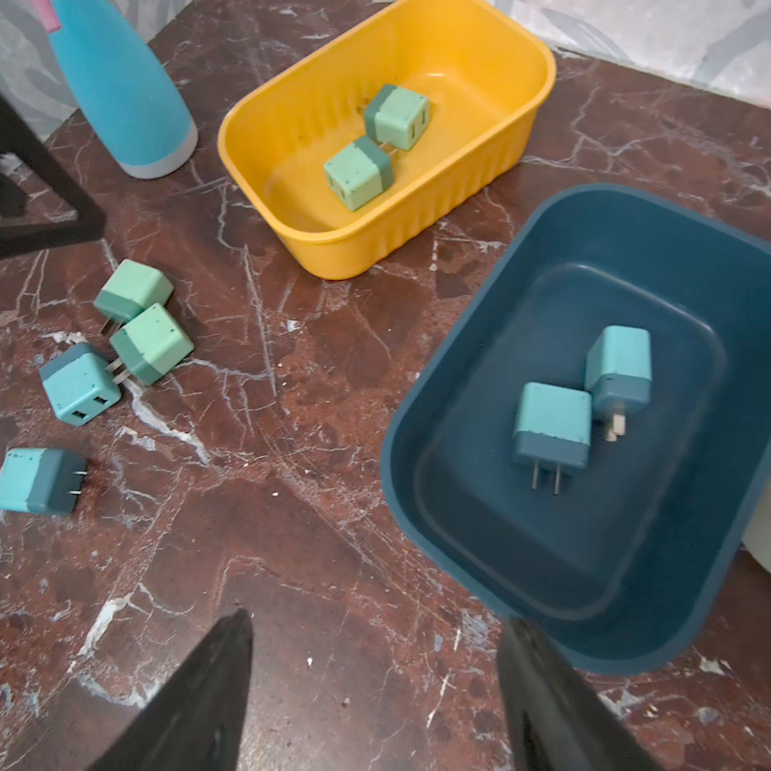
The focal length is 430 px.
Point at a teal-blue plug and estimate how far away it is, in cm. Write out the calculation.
Pixel: (615, 378)
Edges: (617, 326), (617, 437)
Apparent size = 437 - 326 = 111 px
Physical size ≈ 6.3 cm
Distance = focal length × physical size / apparent size = 430 × 6.3 / 111 = 24.4 cm
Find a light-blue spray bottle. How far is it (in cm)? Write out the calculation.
Pixel: (131, 103)
Edges: (77, 100), (154, 54)
Apparent size = √((154 - 77)² + (100 - 54)²) = 90 px
Physical size ≈ 7.3 cm
Distance = focal length × physical size / apparent size = 430 × 7.3 / 90 = 34.9 cm
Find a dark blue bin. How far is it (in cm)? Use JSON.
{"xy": [606, 560], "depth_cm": 25.7}
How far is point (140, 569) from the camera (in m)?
0.293
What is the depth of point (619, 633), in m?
0.218
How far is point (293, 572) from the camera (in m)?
0.280
